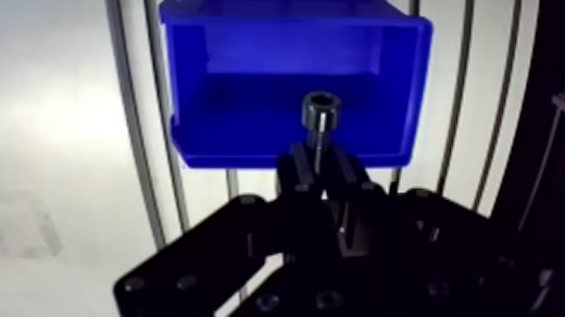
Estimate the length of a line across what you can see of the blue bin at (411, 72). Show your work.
Actual size ~ 16.7 cm
Opposite edges: (170, 82), (425, 82)
Size in pixels = 425 - 170 = 255 px
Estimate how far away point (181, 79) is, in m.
0.287
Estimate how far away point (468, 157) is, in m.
0.352
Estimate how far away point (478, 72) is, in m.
0.314
